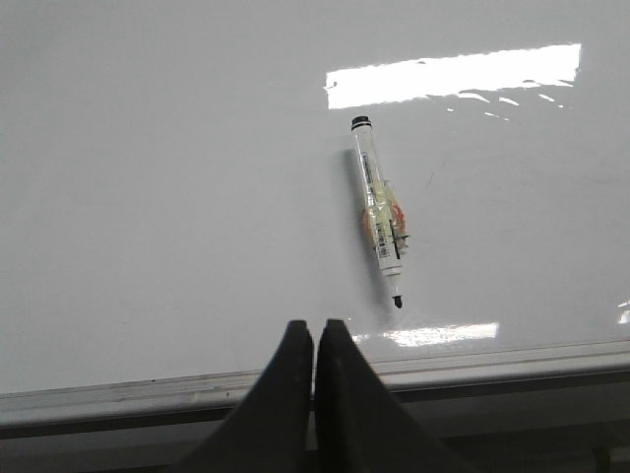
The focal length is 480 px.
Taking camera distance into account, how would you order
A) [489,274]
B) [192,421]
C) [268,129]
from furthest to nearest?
[268,129] > [489,274] > [192,421]

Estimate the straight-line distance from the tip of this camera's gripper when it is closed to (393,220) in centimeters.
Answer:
22.7

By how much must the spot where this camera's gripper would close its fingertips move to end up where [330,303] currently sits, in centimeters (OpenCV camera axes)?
(1.1, 2.7, 22.2)

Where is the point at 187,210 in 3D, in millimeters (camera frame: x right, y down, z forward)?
(-94, -5, 356)

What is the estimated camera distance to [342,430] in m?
0.072

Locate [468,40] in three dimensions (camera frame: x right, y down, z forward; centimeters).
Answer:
(12.6, -14.5, 40.5)

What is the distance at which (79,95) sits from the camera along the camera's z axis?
384 millimetres

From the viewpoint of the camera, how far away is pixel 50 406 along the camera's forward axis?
1.014ft

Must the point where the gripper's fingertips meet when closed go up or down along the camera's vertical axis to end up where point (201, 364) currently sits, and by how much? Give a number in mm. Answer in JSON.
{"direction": "down", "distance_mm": 64}

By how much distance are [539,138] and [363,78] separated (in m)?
0.145

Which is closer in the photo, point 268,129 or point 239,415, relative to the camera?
point 239,415

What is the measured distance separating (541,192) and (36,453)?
39.6cm

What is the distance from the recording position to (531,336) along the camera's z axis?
33.6 cm

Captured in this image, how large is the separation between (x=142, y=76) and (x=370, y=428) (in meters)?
0.378

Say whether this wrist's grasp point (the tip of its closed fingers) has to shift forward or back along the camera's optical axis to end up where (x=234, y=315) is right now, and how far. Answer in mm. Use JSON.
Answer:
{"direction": "forward", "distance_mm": 217}

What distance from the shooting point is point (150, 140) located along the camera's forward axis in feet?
1.224

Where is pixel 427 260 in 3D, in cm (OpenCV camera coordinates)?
(8.1, 3.1, 34.9)

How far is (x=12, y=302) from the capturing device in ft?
1.088

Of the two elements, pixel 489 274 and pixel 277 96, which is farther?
pixel 277 96

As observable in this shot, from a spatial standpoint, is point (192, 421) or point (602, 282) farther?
point (602, 282)

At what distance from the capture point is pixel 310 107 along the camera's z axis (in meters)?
0.385

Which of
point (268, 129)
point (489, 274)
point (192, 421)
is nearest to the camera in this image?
point (192, 421)

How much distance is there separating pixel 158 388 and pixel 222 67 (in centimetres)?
24.6

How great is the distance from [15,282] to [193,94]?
0.610 ft

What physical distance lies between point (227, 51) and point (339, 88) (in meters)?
0.096

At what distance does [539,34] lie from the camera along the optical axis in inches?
16.05

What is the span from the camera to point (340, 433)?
7.3 cm
